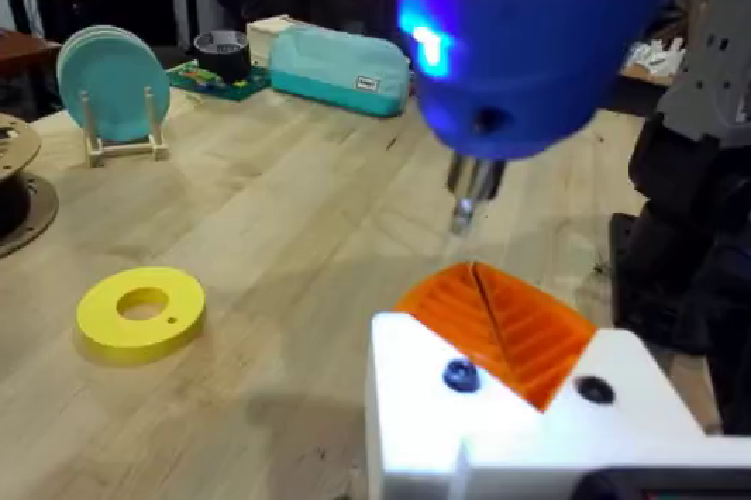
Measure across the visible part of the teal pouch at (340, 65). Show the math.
Real size ≈ 10.1 cm
Edges: (331, 103), (348, 34)
Size in the image = √((348 - 331)² + (103 - 34)²) = 71 px
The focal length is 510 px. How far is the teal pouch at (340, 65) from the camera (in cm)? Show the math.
Distance = focal length · real size / size in the image = 510 · 10.1 / 71 = 72.5 cm
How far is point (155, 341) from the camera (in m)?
0.353
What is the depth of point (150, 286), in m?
0.398
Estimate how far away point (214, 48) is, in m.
0.799
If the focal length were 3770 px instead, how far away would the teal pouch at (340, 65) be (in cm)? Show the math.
Distance = focal length · real size / size in the image = 3770 · 10.1 / 71 = 536.3 cm
